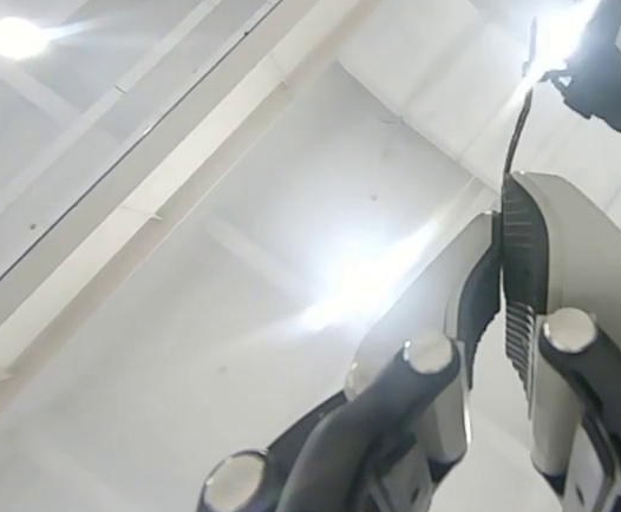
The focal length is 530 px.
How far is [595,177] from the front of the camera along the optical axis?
282.9cm

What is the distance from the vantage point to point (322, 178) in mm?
3538

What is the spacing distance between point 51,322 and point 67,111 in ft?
3.997

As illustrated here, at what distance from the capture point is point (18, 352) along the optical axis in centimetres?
336.0

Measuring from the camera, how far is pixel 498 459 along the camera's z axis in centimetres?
318.8

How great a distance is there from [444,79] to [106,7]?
6.972 ft

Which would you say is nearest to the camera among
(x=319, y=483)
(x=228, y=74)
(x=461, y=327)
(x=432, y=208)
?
(x=319, y=483)

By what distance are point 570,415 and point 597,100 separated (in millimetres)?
101

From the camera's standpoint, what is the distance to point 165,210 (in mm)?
3355

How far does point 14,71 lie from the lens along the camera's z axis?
12.259ft

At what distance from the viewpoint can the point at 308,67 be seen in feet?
10.773

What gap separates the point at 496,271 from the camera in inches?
4.63

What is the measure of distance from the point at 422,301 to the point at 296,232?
135.88 inches

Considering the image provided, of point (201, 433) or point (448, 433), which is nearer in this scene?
point (448, 433)

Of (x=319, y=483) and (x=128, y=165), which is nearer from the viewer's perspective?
(x=319, y=483)

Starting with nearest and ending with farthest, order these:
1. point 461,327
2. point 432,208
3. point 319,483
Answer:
point 319,483
point 461,327
point 432,208

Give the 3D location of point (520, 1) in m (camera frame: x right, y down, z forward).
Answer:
(1.426, -1.808, 3.346)

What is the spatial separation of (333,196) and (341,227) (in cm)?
20.3

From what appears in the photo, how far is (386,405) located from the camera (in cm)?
8.7

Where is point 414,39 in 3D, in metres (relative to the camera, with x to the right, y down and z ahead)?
(0.639, -1.370, 3.216)

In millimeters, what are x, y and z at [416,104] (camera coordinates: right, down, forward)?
(650, -949, 3227)

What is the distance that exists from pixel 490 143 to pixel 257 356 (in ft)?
6.309

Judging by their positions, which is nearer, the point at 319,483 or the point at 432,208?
the point at 319,483
